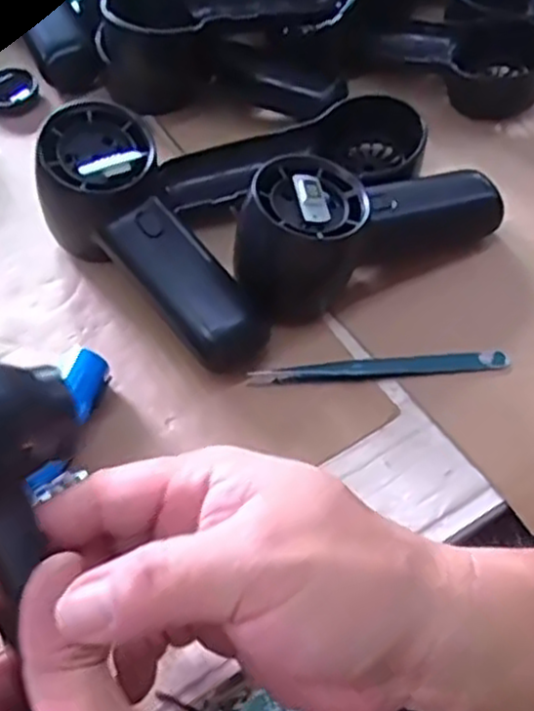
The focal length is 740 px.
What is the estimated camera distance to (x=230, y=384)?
0.368m

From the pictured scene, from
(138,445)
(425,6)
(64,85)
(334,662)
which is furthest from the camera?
(425,6)

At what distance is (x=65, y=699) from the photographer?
0.711 feet

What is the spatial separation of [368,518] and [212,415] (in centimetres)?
14.1

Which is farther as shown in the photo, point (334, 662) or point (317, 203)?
point (317, 203)

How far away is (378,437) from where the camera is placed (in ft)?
1.169

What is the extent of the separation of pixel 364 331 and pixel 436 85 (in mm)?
189

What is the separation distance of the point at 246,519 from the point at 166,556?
0.026m

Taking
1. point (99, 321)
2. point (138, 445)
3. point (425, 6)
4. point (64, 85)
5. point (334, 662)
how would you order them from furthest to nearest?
point (425, 6) > point (64, 85) > point (99, 321) > point (138, 445) > point (334, 662)

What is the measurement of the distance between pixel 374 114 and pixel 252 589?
31.5 centimetres

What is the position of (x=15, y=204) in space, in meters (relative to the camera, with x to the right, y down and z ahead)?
(-0.144, -0.087, 0.426)

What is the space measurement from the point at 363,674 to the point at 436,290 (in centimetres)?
23.3

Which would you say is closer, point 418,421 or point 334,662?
point 334,662

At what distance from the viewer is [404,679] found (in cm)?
22.8

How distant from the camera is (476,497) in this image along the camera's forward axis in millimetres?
341

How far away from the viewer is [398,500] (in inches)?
13.35

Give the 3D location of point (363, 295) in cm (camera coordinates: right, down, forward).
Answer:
(5.2, -3.2, 40.1)

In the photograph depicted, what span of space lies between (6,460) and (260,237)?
0.169 meters

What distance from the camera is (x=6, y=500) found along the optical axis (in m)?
0.244

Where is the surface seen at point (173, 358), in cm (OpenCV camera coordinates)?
(-4.8, 0.2, 37.6)

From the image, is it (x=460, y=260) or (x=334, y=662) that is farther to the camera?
(x=460, y=260)

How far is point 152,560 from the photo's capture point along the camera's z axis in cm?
21.2

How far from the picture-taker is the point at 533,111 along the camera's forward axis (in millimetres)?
477
